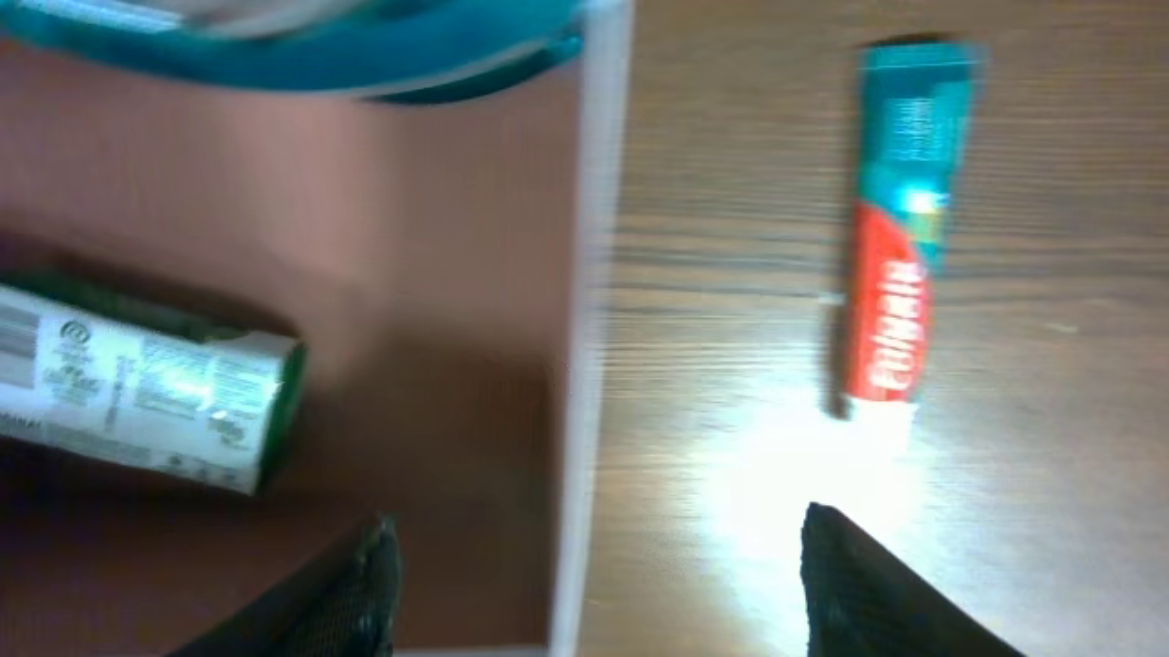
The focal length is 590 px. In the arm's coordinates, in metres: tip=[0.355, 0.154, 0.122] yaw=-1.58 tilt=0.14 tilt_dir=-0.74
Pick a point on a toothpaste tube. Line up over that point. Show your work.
Toothpaste tube: pixel (919, 73)
Where the gripper would land: (548, 307)
Gap right in the image: about 0.123 m
Gap up in the image: about 0.080 m
Image right, in the arm's axes = (cos(yaw), sin(yaw)) = (cos(-1.58), sin(-1.58)) = (-0.009, -1.000)
Image up, in the arm's axes = (-sin(yaw), cos(yaw)) = (1.000, -0.009)
Move = gap right * image right + gap up * image up = 0.123 * (-0.009, -1.000) + 0.080 * (1.000, -0.009) = (0.079, -0.124) m
Target = tip + move = (0.355, 0.154) + (0.079, -0.124) = (0.434, 0.030) m
Length of the move = sqrt(0.079^2 + (-0.124)^2) = 0.147 m
Already lined up (within 0.02 m)? 0.147 >= 0.02, so no
